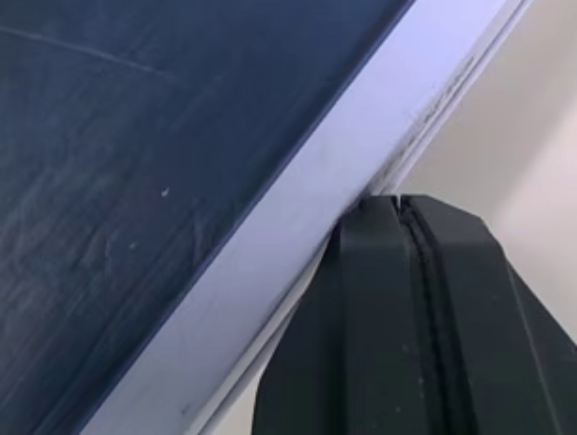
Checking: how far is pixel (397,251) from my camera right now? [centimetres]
Roughly 7.9 centimetres from the viewpoint.
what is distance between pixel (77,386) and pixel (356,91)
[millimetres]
They're about 47 millimetres apart.
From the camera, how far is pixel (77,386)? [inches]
3.4 inches or so.
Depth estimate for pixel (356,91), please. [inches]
The camera is 3.5 inches from pixel (356,91).
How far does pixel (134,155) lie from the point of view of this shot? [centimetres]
Estimated at 9.0 centimetres.
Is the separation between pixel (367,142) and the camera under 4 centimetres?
no
